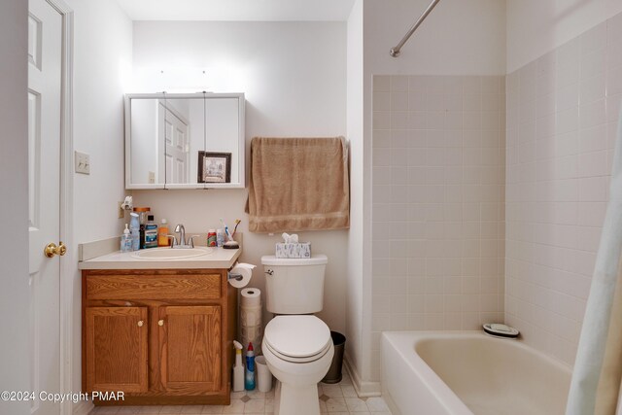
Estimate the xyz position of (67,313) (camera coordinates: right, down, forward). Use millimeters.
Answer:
(-1182, 514, 1475)

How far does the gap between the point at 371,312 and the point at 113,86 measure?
210 cm

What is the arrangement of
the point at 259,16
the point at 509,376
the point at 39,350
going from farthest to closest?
the point at 259,16 → the point at 509,376 → the point at 39,350

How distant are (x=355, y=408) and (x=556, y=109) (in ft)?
5.97

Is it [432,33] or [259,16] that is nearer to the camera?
[432,33]

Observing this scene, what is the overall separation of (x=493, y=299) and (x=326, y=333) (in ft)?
3.28

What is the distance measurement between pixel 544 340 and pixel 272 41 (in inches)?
96.0

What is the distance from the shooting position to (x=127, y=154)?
203cm

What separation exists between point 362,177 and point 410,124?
40 cm

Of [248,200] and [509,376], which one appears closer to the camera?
[509,376]

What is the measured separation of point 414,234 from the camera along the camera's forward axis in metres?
1.75

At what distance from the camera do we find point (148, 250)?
192 cm

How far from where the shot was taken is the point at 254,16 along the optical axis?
6.96ft

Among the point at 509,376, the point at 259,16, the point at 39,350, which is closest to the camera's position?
the point at 39,350

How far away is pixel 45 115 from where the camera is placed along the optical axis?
1.35 metres

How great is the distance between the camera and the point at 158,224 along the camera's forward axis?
213 centimetres

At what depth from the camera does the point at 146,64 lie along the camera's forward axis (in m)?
2.16

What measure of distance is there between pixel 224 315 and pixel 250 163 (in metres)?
1.03

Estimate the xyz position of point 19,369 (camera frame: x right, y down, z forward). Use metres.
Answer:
(-0.43, 0.24, 0.45)

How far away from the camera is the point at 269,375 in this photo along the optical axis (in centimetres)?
180

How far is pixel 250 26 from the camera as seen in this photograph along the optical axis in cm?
218

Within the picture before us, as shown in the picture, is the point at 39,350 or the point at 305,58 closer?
the point at 39,350

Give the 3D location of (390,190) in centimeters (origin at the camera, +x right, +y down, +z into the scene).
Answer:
(45, -9, 174)
